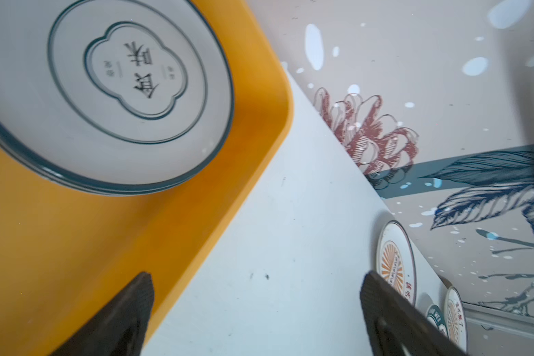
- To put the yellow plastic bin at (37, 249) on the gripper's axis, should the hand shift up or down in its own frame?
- You'd move down.
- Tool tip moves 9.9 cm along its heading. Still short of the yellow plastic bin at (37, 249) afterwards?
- no
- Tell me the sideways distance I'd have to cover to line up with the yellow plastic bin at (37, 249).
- Probably 14.2 cm to the left.
